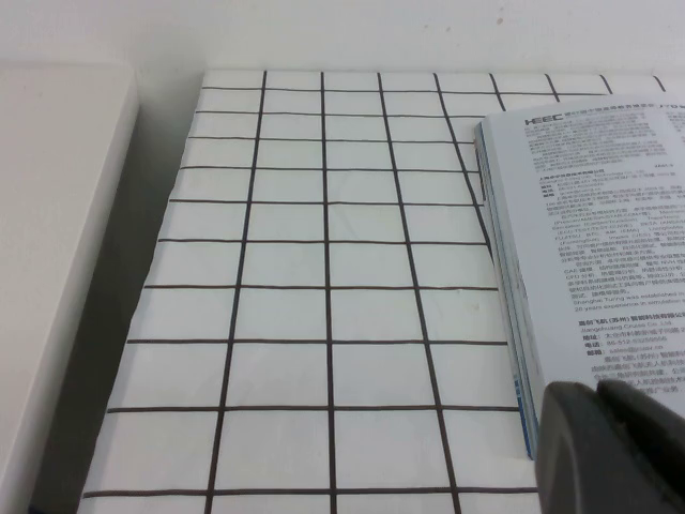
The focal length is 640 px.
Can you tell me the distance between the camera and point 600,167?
1.374 ft

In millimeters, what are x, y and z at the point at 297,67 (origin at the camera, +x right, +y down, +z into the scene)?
(-37, -177, 580)

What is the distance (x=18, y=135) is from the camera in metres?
0.482

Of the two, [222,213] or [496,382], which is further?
[222,213]

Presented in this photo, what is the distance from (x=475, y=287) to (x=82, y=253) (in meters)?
0.237

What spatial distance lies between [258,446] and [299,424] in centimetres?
2.1

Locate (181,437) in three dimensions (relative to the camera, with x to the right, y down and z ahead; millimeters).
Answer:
(-71, 78, 294)

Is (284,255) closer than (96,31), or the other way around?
(284,255)

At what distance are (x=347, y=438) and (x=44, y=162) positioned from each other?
0.304 m

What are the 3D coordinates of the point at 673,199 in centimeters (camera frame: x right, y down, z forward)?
(19.7, -3.9, 38.4)

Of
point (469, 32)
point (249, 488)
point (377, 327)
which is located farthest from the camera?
point (469, 32)

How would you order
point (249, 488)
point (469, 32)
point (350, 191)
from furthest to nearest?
point (469, 32) → point (350, 191) → point (249, 488)

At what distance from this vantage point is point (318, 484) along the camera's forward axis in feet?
0.915

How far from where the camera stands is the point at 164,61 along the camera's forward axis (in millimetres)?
570

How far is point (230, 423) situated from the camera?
300 mm

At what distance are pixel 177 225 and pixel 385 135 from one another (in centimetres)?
18.8

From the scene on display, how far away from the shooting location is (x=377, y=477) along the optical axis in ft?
0.928

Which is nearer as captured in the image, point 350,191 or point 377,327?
point 377,327

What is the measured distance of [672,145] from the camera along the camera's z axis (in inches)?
16.47

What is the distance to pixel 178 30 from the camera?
0.552 meters

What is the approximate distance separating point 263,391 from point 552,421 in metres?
0.225

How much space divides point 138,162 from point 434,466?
1.498 ft

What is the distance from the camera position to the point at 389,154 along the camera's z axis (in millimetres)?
488
